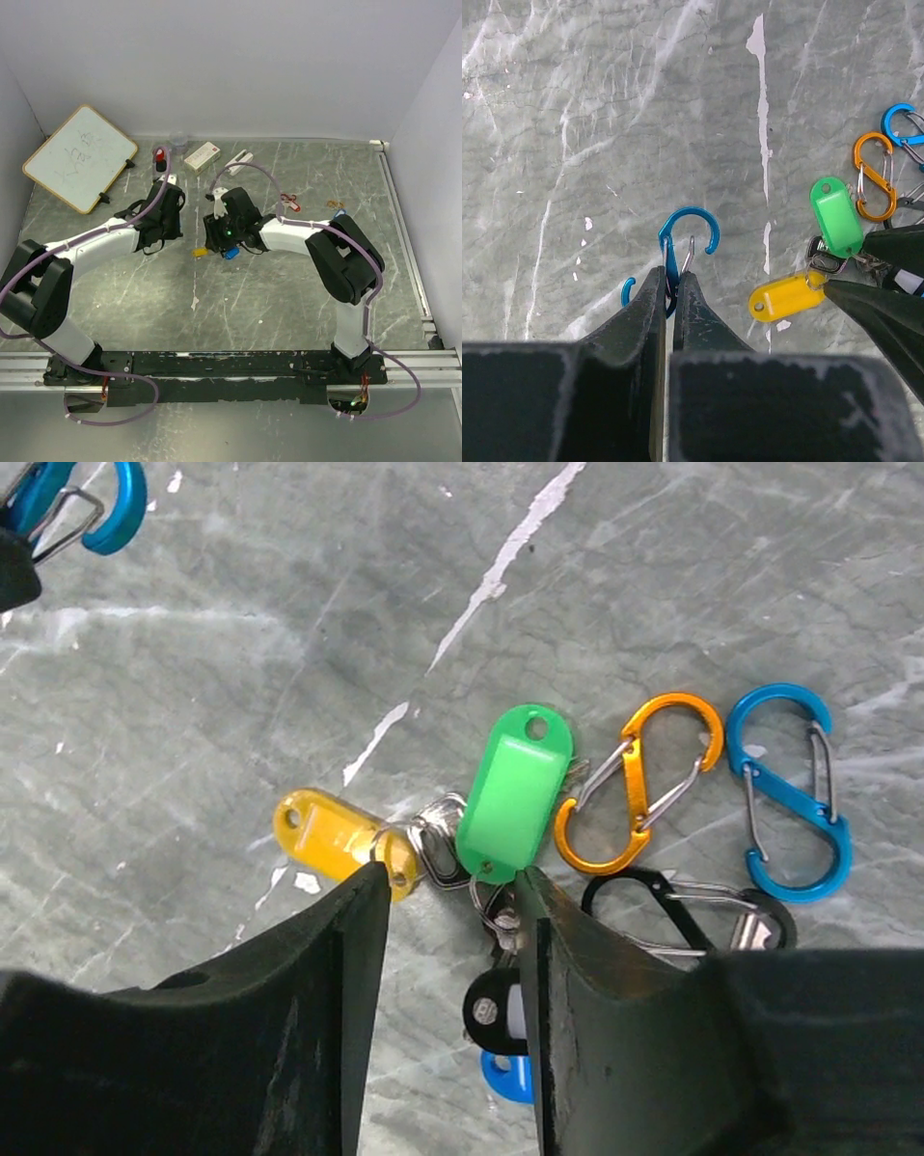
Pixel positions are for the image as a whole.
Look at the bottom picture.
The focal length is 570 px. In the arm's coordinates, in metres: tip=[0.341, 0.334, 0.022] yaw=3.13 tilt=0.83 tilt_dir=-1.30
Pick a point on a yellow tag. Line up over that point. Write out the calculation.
Yellow tag: pixel (330, 835)
Going straight down, the gripper lands at: (466, 865)
Offset right in the image ≈ -0.043 m
Offset up in the image ≈ 0.007 m
Image right, in the arm's axes = (cos(yaw), sin(yaw)) = (cos(3.13), sin(3.13)) = (-1.000, 0.012)
Image up, in the arm's axes = (-sin(yaw), cos(yaw)) = (-0.012, -1.000)
Move = offset right × image right + offset up × image up = -0.043 × (-1.000, 0.012) + 0.007 × (-0.012, -1.000) = (0.043, -0.008) m
Target = tip + move = (0.341, 0.334) + (0.043, -0.008) = (0.384, 0.326) m
Distance to move = √(0.043² + (-0.008)²) = 0.044 m
Lined up before moving (within 0.02 m)? 0.044 ≥ 0.02, so no
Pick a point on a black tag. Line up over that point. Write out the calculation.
Black tag: pixel (491, 1008)
Going straight down, the gripper lands at: (466, 865)
Offset right in the image ≈ 0.009 m
Offset up in the image ≈ -0.035 m
Image right, in the arm's axes = (cos(yaw), sin(yaw)) = (cos(3.13), sin(3.13)) = (-1.000, 0.012)
Image up, in the arm's axes = (-sin(yaw), cos(yaw)) = (-0.012, -1.000)
Move = offset right × image right + offset up × image up = 0.009 × (-1.000, 0.012) + (-0.035) × (-0.012, -1.000) = (-0.009, 0.035) m
Target = tip + move = (0.341, 0.334) + (-0.009, 0.035) = (0.332, 0.369) m
Distance to move = √((-0.009)² + 0.035²) = 0.036 m
Lined up before moving (within 0.02 m)? 0.036 ≥ 0.02, so no
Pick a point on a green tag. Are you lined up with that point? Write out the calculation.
Green tag: pixel (513, 795)
Going straight down, the gripper lands at: (466, 865)
Offset right in the image ≈ 0.013 m
Offset up in the image ≈ 0.020 m
Image right, in the arm's axes = (cos(yaw), sin(yaw)) = (cos(3.13), sin(3.13)) = (-1.000, 0.012)
Image up, in the arm's axes = (-sin(yaw), cos(yaw)) = (-0.012, -1.000)
Move = offset right × image right + offset up × image up = 0.013 × (-1.000, 0.012) + 0.020 × (-0.012, -1.000) = (-0.013, -0.020) m
Target = tip + move = (0.341, 0.334) + (-0.013, -0.020) = (0.328, 0.314) m
Distance to move = √((-0.013)² + (-0.020)²) = 0.024 m
Lined up (within 0.02 m)? 0.024 ≥ 0.02, so no
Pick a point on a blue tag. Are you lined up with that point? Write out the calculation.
Blue tag: pixel (505, 1077)
Going straight down, the gripper lands at: (466, 865)
Offset right in the image ≈ 0.011 m
Offset up in the image ≈ -0.061 m
Image right, in the arm's axes = (cos(yaw), sin(yaw)) = (cos(3.13), sin(3.13)) = (-1.000, 0.012)
Image up, in the arm's axes = (-sin(yaw), cos(yaw)) = (-0.012, -1.000)
Move = offset right × image right + offset up × image up = 0.011 × (-1.000, 0.012) + (-0.061) × (-0.012, -1.000) = (-0.010, 0.061) m
Target = tip + move = (0.341, 0.334) + (-0.010, 0.061) = (0.331, 0.395) m
Distance to move = √((-0.010)² + 0.061²) = 0.062 m
Lined up (within 0.02 m)? 0.062 ≥ 0.02, so no
